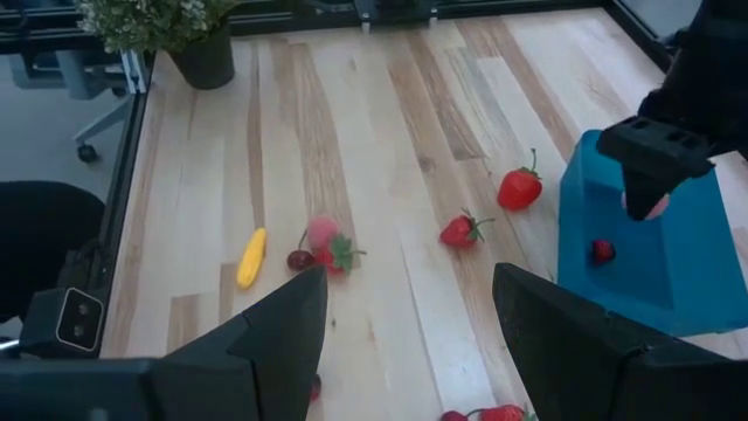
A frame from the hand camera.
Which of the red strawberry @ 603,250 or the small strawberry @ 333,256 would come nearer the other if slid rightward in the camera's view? The small strawberry
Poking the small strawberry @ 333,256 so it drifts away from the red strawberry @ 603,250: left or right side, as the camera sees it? Right
